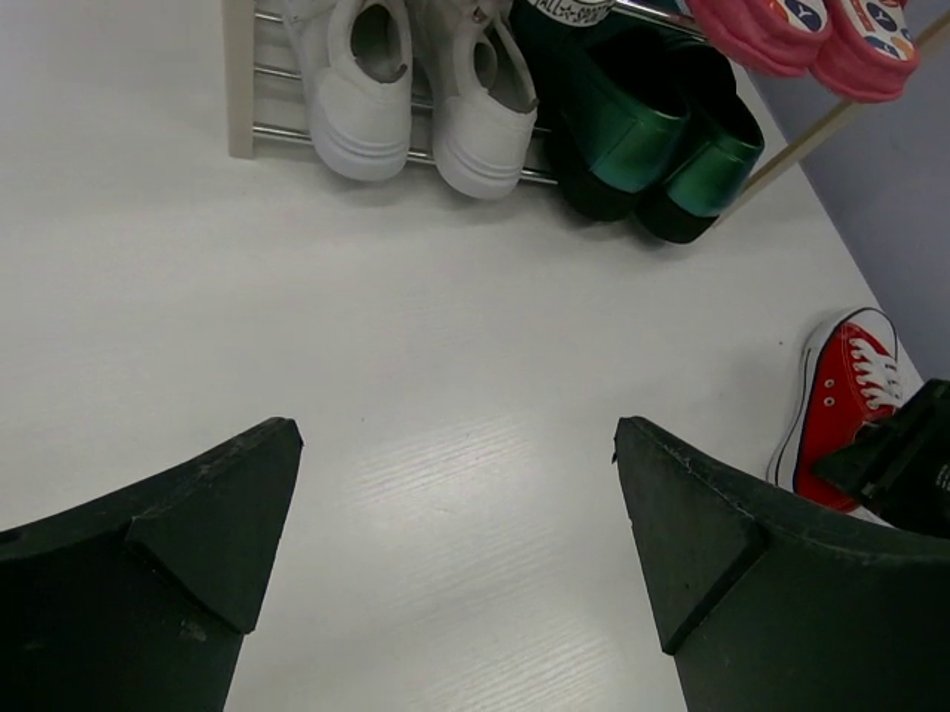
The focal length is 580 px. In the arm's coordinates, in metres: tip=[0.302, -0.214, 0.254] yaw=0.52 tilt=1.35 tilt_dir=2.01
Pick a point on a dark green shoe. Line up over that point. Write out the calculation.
Dark green shoe: at (615, 111)
Spot straight below the gripper: (330, 553)
Offset right in the image ≈ 0.162 m
Offset up in the image ≈ 0.309 m
Image right, in the arm's axes = (cos(yaw), sin(yaw)) = (cos(0.52), sin(0.52)) = (0.868, 0.497)
Image up, in the arm's axes = (-sin(yaw), cos(yaw)) = (-0.497, 0.868)
Move = offset right * image right + offset up * image up = 0.162 * (0.868, 0.497) + 0.309 * (-0.497, 0.868) = (-0.013, 0.349) m
Target = tip + move = (0.302, -0.214) + (-0.013, 0.349) = (0.289, 0.135) m
Distance to move = sqrt((-0.013)^2 + 0.349^2) = 0.349 m
Lined up before the move (within 0.02 m)? 0.349 >= 0.02, so no
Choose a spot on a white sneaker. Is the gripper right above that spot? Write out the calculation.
White sneaker: at (351, 45)
Spot straight below the gripper: (330, 553)
Offset right in the image ≈ -0.033 m, after correcting for the viewing angle (in raw pixels, the point is right of the landing spot)
Offset up in the image ≈ 0.316 m
Image right, in the arm's axes = (cos(yaw), sin(yaw)) = (cos(0.52), sin(0.52)) = (0.868, 0.497)
Image up, in the arm's axes = (-sin(yaw), cos(yaw)) = (-0.497, 0.868)
Move = offset right * image right + offset up * image up = -0.033 * (0.868, 0.497) + 0.316 * (-0.497, 0.868) = (-0.186, 0.258) m
Target = tip + move = (0.302, -0.214) + (-0.186, 0.258) = (0.116, 0.044) m
Distance to move = sqrt((-0.186)^2 + 0.258^2) = 0.318 m
Lined up (within 0.02 m)? 0.318 >= 0.02, so no
